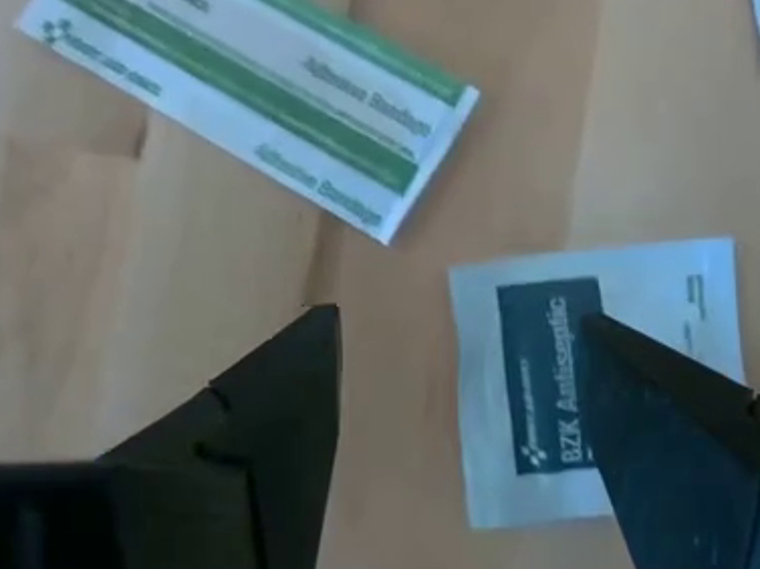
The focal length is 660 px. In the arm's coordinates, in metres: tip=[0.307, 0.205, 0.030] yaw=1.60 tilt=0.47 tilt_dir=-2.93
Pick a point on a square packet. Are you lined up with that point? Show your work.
Square packet: pixel (537, 384)
Going straight down, the gripper lands at: (467, 331)
Offset right in the picture ≈ 0.013 m
Offset up in the picture ≈ -0.010 m
Picture right, in the arm's axes = (cos(yaw), sin(yaw)) = (cos(1.60), sin(1.60)) = (-0.029, 1.000)
Picture up, in the arm's axes = (-sin(yaw), cos(yaw)) = (-1.000, -0.029)
Move = offset right × picture right + offset up × picture up = 0.013 × (-0.029, 1.000) + (-0.010) × (-1.000, -0.029) = (0.010, 0.013) m
Target = tip + move = (0.307, 0.205) + (0.010, 0.013) = (0.317, 0.218) m
Distance to move = √(0.010² + 0.013²) = 0.016 m
Lined up (within 0.02 m)? 0.016 < 0.02, so yes
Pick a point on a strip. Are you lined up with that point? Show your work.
Strip: pixel (250, 57)
Going straight down, the gripper lands at: (467, 331)
Offset right in the picture ≈ -0.042 m
Offset up in the picture ≈ 0.055 m
Picture right, in the arm's axes = (cos(yaw), sin(yaw)) = (cos(1.60), sin(1.60)) = (-0.029, 1.000)
Picture up, in the arm's axes = (-sin(yaw), cos(yaw)) = (-1.000, -0.029)
Move = offset right × picture right + offset up × picture up = -0.042 × (-0.029, 1.000) + 0.055 × (-1.000, -0.029) = (-0.054, -0.044) m
Target = tip + move = (0.307, 0.205) + (-0.054, -0.044) = (0.253, 0.161) m
Distance to move = √((-0.054)² + (-0.044)²) = 0.070 m
Lined up (within 0.02 m)? 0.070 ≥ 0.02, so no
